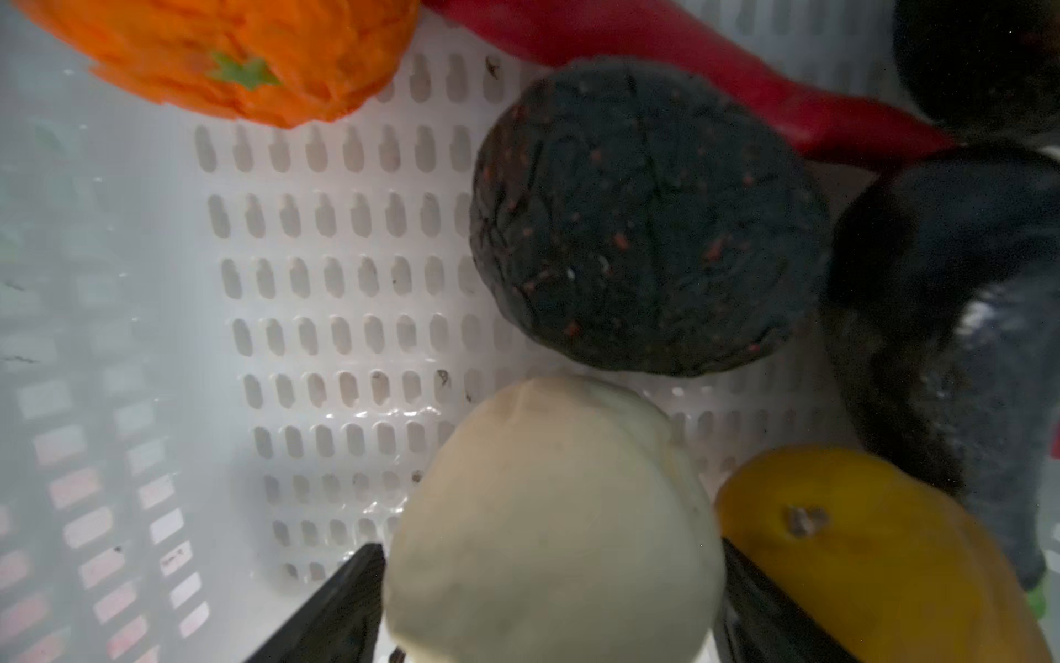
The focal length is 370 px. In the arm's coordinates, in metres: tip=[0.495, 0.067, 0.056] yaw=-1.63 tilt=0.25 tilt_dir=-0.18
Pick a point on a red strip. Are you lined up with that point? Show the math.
Red strip: at (717, 68)
Going straight down, the gripper lands at: (531, 476)
Error right in the image ≈ 0.042 m
Error up in the image ≈ 0.109 m
Image right, in the arm's axes = (cos(yaw), sin(yaw)) = (cos(-1.63), sin(-1.63)) = (-0.059, -0.998)
Image up, in the arm's axes = (-sin(yaw), cos(yaw)) = (0.998, -0.059)
Move = error right × image right + error up × image up = 0.042 × (-0.059, -0.998) + 0.109 × (0.998, -0.059) = (0.106, -0.048) m
Goal = tip + move = (0.495, 0.067) + (0.106, -0.048) = (0.601, 0.019) m
Length of the move = √(0.106² + (-0.048)²) = 0.116 m
Lined up (within 0.02 m)? 0.116 ≥ 0.02, so no
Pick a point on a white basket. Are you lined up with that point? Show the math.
White basket: at (344, 288)
Going straight down, the gripper lands at: (531, 476)
Error right in the image ≈ -0.056 m
Error up in the image ≈ 0.061 m
Image right, in the arm's axes = (cos(yaw), sin(yaw)) = (cos(-1.63), sin(-1.63)) = (-0.059, -0.998)
Image up, in the arm's axes = (-sin(yaw), cos(yaw)) = (0.998, -0.059)
Move = error right × image right + error up × image up = -0.056 × (-0.059, -0.998) + 0.061 × (0.998, -0.059) = (0.064, 0.052) m
Goal = tip + move = (0.495, 0.067) + (0.064, 0.052) = (0.559, 0.119) m
Length of the move = √(0.064² + 0.052²) = 0.082 m
Lined up (within 0.02 m)? 0.082 ≥ 0.02, so no
